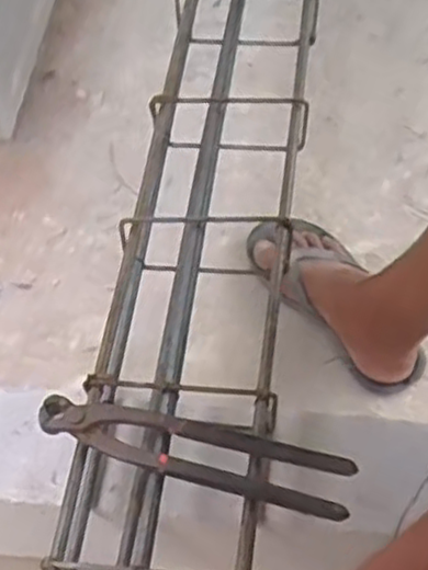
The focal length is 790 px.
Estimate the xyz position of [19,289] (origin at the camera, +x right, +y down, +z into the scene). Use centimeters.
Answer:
(-23.7, 0.7, 96.3)

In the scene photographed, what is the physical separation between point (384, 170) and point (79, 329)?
456 millimetres

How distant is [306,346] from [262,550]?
0.301 meters

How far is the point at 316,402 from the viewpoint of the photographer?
847 millimetres

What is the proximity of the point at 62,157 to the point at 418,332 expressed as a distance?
57.5cm

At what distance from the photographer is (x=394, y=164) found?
41.57 inches

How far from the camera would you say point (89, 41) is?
1.211 meters

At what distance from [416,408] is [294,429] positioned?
0.272m

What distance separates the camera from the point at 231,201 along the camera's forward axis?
102.5 centimetres

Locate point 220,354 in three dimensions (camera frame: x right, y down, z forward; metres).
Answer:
(0.007, 0.083, 0.925)

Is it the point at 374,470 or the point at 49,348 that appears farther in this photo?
the point at 49,348

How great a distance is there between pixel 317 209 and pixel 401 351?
0.242 meters

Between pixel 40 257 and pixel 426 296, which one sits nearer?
pixel 426 296

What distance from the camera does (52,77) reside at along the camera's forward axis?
1.157 meters

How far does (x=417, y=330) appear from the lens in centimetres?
75.9

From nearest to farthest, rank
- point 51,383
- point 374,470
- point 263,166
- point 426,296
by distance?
point 374,470 → point 426,296 → point 51,383 → point 263,166

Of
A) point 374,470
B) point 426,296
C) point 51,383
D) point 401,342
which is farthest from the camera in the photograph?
point 51,383

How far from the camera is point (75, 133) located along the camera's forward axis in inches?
44.52

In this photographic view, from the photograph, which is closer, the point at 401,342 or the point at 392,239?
the point at 401,342

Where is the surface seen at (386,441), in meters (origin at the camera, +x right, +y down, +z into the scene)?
(0.136, 0.123, 0.611)

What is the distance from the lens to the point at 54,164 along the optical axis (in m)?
1.093

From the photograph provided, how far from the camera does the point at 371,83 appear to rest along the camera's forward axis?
1055mm

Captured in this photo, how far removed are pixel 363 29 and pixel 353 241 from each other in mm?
431
